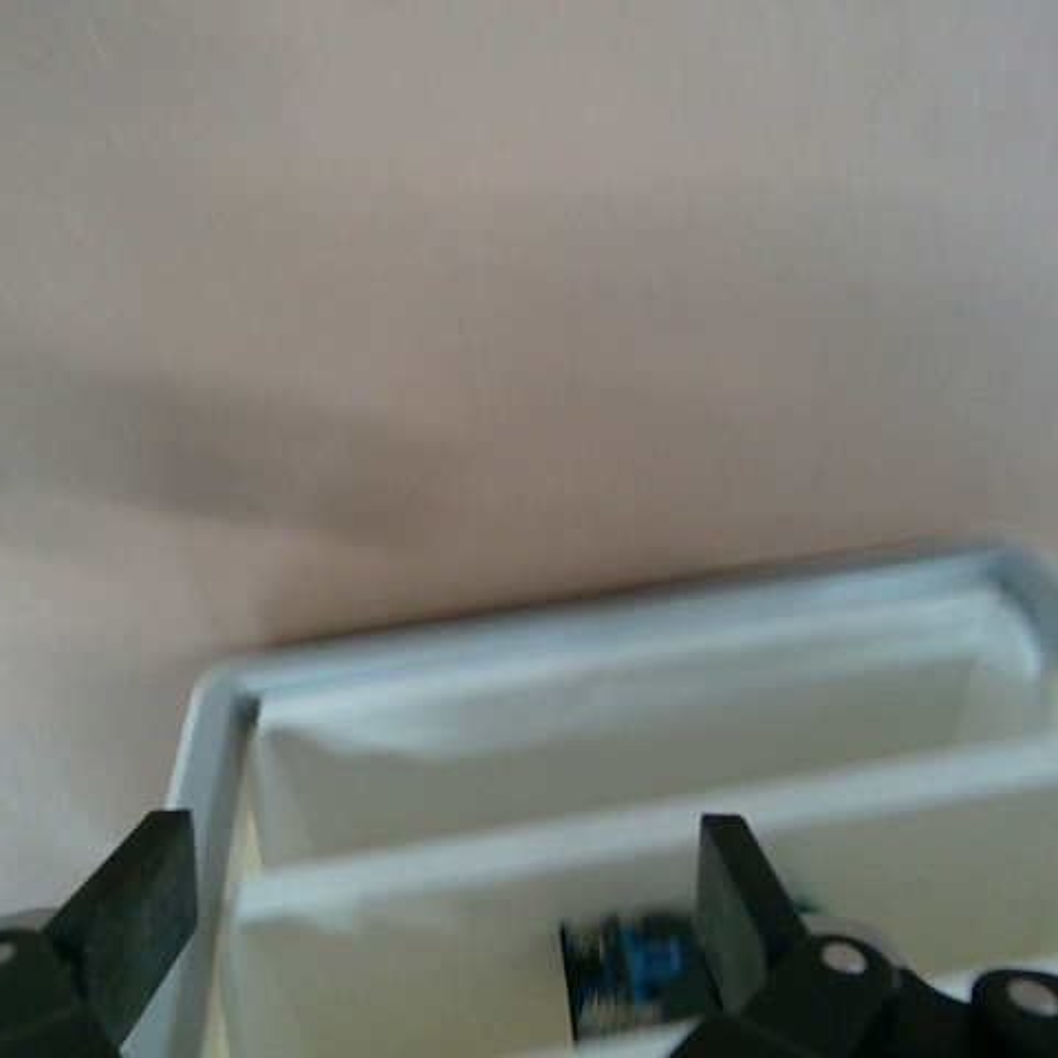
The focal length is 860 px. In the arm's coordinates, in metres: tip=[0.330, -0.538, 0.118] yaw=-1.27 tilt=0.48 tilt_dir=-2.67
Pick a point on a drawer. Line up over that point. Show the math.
Drawer: pixel (671, 871)
Where the gripper would land: (430, 522)
Error right in the picture ≈ 0.061 m
Error up in the picture ≈ -0.066 m
Picture right, in the arm's axes = (cos(yaw), sin(yaw)) = (cos(-1.27), sin(-1.27)) = (0.296, -0.955)
Picture up, in the arm's axes = (-sin(yaw), cos(yaw)) = (0.955, 0.296)
Move = error right * picture right + error up * picture up = 0.061 * (0.296, -0.955) + (-0.066) * (0.955, 0.296) = (-0.045, -0.078) m
Target = tip + move = (0.330, -0.538) + (-0.045, -0.078) = (0.285, -0.616) m
Length of the move = sqrt((-0.045)^2 + (-0.078)^2) = 0.090 m
Lined up before the move (within 0.02 m)? 0.090 >= 0.02, so no
